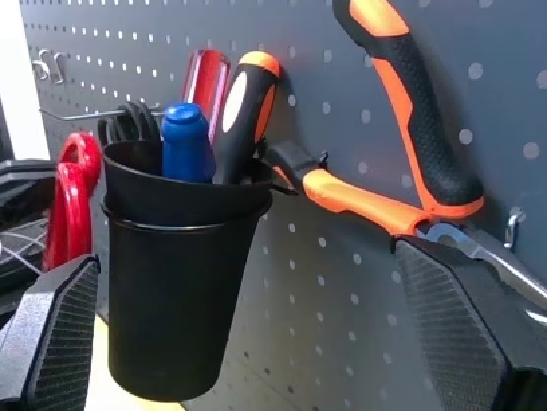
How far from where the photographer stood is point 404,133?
20.0 cm

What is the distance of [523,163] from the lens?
18.7 centimetres

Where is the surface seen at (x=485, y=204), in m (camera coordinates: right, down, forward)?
(0.077, 0.000, 0.201)

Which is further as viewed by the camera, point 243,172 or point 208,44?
point 208,44

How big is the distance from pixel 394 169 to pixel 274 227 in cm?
9.6

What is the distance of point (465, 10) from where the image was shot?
7.39 inches

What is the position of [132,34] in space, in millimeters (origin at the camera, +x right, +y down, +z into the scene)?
(-99, -120, 367)

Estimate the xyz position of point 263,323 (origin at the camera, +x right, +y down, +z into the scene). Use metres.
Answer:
(-0.007, 0.077, 0.342)

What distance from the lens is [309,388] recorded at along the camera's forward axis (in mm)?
324

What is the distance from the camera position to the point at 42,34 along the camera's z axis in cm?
49.9

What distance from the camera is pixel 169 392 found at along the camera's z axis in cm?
24.1

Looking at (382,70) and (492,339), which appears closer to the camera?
(492,339)

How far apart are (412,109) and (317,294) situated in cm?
13.1

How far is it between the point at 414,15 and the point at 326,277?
0.448ft

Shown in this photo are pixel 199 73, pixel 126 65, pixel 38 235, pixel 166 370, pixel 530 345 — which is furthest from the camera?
pixel 38 235

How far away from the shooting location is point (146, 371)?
23.6 centimetres

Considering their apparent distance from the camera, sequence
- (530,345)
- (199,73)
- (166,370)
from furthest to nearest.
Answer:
(199,73) → (166,370) → (530,345)

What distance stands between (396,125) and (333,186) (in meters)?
0.04

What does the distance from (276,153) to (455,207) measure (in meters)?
0.10

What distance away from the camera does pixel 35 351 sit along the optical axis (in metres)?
0.08

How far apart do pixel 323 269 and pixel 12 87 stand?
107.6 centimetres

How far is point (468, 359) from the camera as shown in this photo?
0.09m

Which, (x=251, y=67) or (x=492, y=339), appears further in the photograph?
(x=251, y=67)
